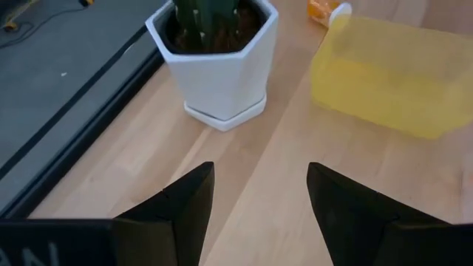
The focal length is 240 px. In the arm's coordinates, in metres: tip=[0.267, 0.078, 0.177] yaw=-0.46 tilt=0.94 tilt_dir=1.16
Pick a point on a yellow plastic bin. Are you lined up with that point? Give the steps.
Yellow plastic bin: at (393, 69)
Going straight down, the gripper lands at: (261, 246)
Error right in the picture ≈ 0.221 m
Error up in the picture ≈ 0.248 m
Picture right, in the arm's axes = (cos(yaw), sin(yaw)) = (cos(-0.46), sin(-0.46)) = (0.896, -0.444)
Picture up, in the arm's axes = (-sin(yaw), cos(yaw)) = (0.444, 0.896)
Move = error right × picture right + error up × picture up = 0.221 × (0.896, -0.444) + 0.248 × (0.444, 0.896) = (0.308, 0.124) m
Target = tip + move = (0.267, 0.078) + (0.308, 0.124) = (0.575, 0.202) m
Distance to move = √(0.308² + 0.124²) = 0.332 m
Lined up (within 0.02 m)? 0.332 ≥ 0.02, so no
